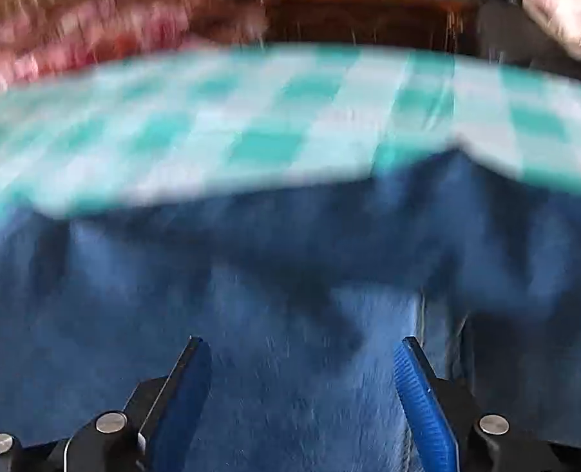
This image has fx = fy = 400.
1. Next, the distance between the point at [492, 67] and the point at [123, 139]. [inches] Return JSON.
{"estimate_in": 16.7}
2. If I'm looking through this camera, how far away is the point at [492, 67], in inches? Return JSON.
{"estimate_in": 16.1}
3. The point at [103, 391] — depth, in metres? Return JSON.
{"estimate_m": 0.156}
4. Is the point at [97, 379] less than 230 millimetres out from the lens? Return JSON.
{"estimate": true}
